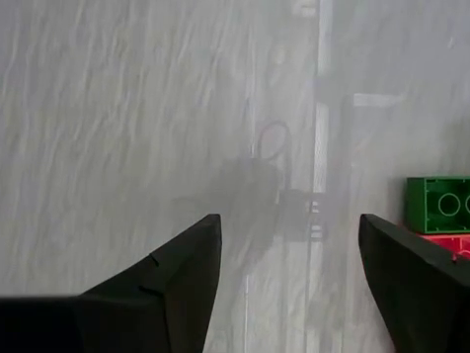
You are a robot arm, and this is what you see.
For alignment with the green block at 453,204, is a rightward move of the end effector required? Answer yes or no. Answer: Yes.
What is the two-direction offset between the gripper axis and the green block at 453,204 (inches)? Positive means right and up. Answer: 4.0, -0.9
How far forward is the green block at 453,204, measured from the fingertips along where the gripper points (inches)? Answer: 2.8
